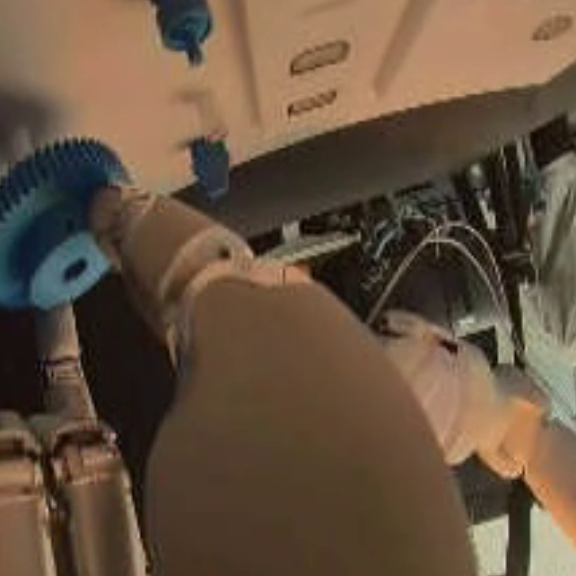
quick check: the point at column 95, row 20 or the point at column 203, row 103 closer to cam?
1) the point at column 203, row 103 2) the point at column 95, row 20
2
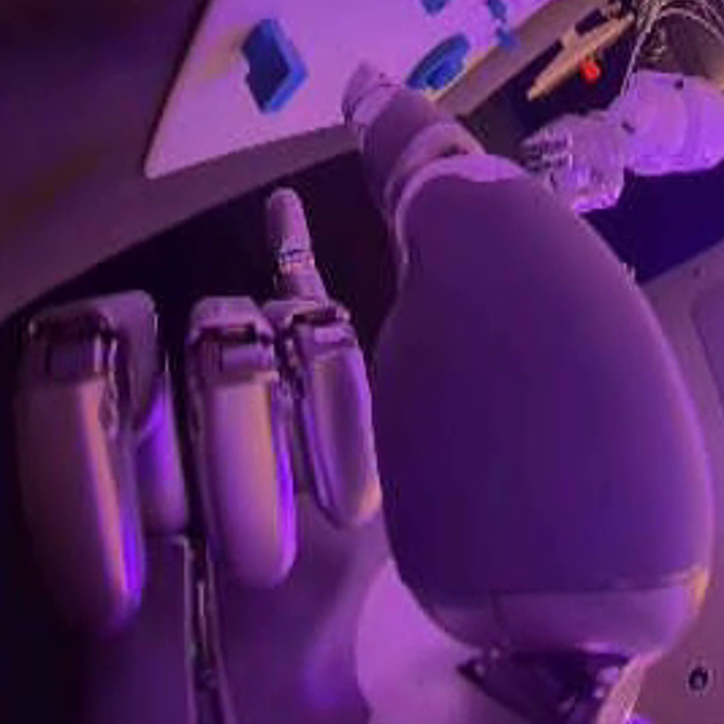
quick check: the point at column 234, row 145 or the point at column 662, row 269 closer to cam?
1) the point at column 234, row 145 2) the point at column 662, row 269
1
